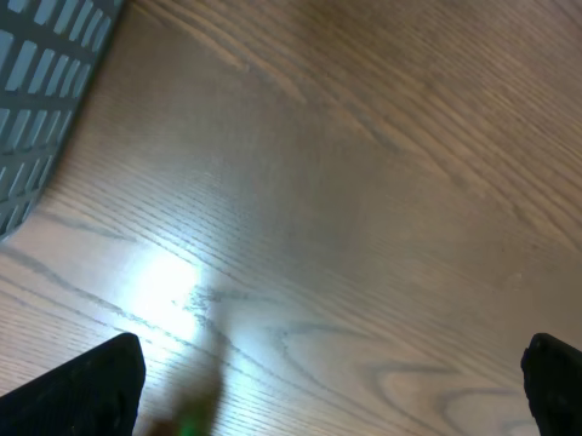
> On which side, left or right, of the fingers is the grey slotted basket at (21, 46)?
To bring the tool in line with the grey slotted basket at (21, 46), nudge it left.
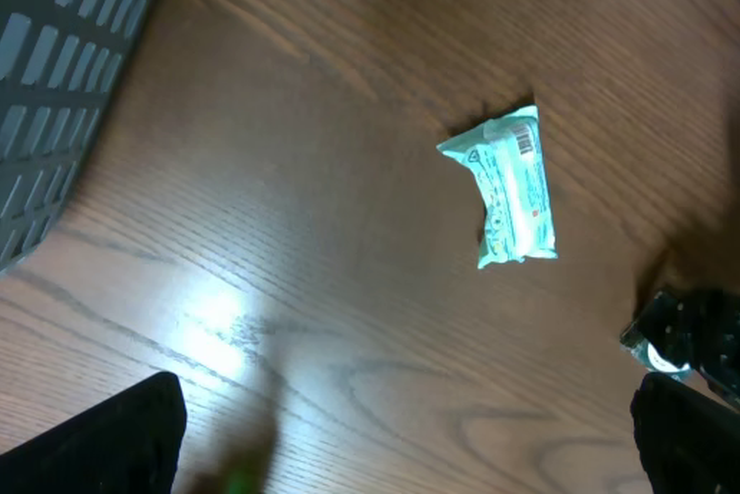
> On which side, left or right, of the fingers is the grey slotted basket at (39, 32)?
To bring the tool in line with the grey slotted basket at (39, 32), nudge it left.
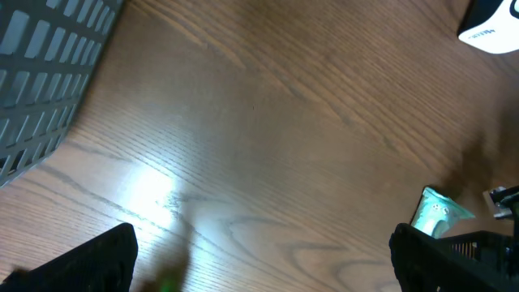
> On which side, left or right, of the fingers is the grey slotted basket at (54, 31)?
To bring the tool in line with the grey slotted basket at (54, 31), nudge it left.
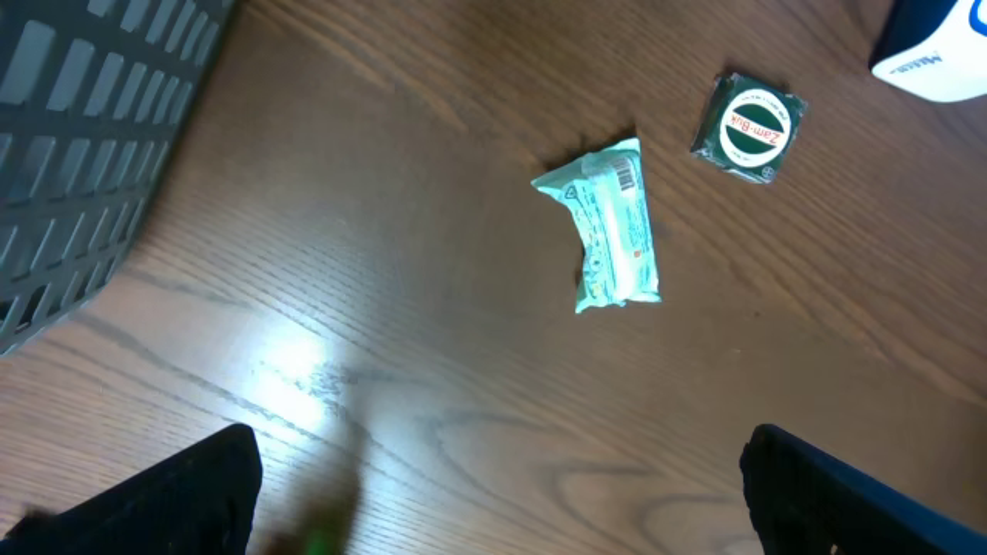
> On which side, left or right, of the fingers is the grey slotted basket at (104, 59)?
To bring the tool in line with the grey slotted basket at (104, 59), nudge it left.
